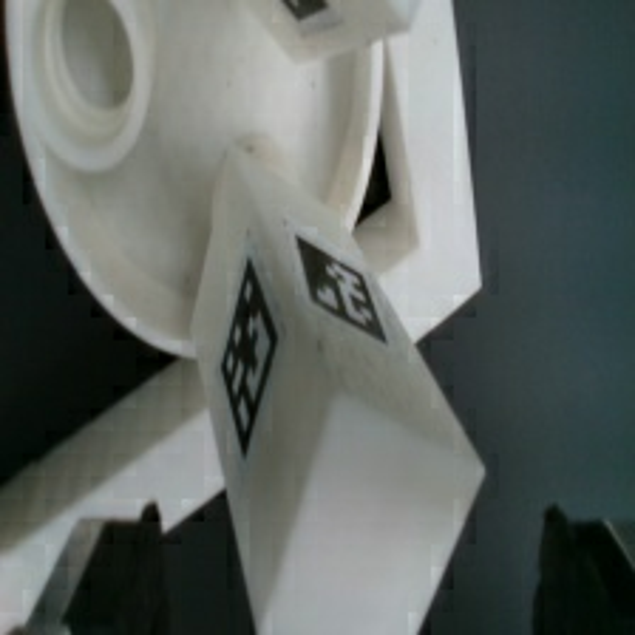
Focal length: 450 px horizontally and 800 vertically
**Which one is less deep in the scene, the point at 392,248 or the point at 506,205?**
the point at 392,248

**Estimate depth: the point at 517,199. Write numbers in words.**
one hundred ninety-one millimetres

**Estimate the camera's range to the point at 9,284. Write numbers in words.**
one hundred fifty-seven millimetres

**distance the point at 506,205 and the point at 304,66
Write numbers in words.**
ninety-four millimetres

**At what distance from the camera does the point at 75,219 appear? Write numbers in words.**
one hundred thirty-three millimetres

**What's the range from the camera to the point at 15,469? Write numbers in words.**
one hundred seventy-four millimetres

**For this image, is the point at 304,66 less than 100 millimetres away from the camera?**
no

